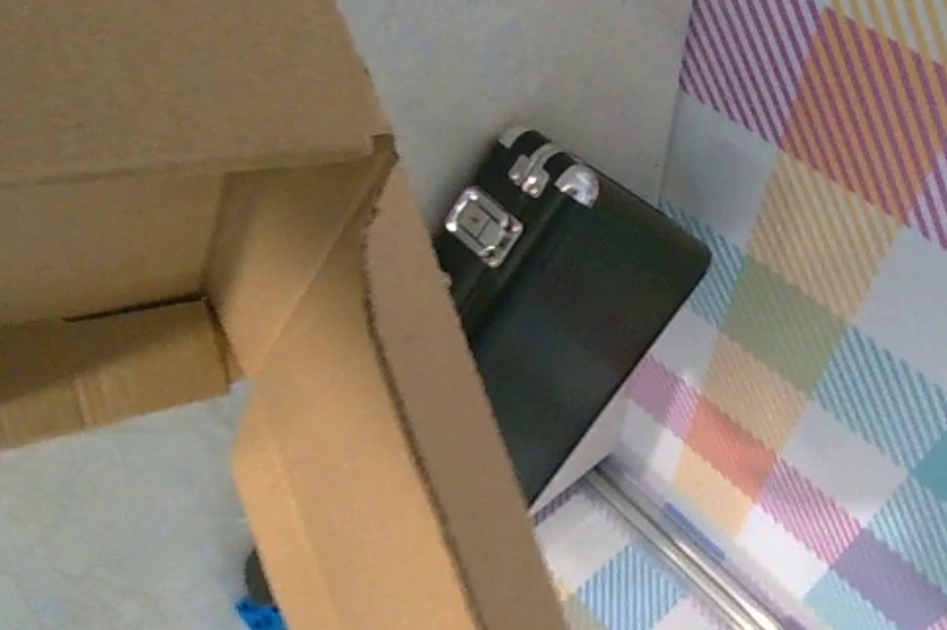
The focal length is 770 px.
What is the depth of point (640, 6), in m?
0.411
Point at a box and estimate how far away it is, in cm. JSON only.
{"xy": [177, 208], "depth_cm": 23.0}
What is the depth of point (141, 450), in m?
0.370
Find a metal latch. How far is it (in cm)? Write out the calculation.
Pixel: (490, 231)
Edge pixels: (467, 245), (501, 205)
Span in pixels = √((501 - 467)² + (245 - 205)²) = 52 px
Real span ≈ 2.7 cm
Distance = focal length · real span / span in pixels = 770 · 2.7 / 52 = 40.0 cm
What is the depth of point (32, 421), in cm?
26.9
